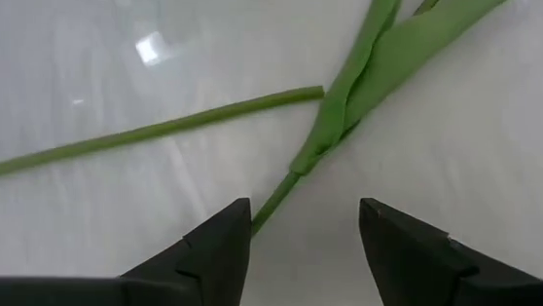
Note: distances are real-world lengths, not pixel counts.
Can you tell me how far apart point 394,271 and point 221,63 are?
9.9 centimetres

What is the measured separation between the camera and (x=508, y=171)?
11.6 cm

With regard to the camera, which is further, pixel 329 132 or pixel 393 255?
pixel 329 132

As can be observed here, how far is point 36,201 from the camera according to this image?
12.5 cm

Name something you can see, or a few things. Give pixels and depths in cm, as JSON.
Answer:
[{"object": "green leafy stem", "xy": [277, 199], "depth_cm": 11.8}]

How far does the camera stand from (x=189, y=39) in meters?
0.133

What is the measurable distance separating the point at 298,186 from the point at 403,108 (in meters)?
0.051

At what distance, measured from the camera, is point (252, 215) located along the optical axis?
0.388ft

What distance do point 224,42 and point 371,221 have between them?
0.091 m

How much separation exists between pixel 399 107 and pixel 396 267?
0.067 metres

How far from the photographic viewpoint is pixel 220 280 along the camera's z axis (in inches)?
2.74

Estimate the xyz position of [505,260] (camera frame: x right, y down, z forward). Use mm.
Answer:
(85, 39, 110)

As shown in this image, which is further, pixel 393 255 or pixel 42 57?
pixel 42 57

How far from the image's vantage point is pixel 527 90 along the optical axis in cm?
12.0

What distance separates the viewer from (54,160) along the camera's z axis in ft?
0.417

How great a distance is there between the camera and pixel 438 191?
0.381ft

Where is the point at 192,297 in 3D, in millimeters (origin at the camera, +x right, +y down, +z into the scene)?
(-14, 25, 54)
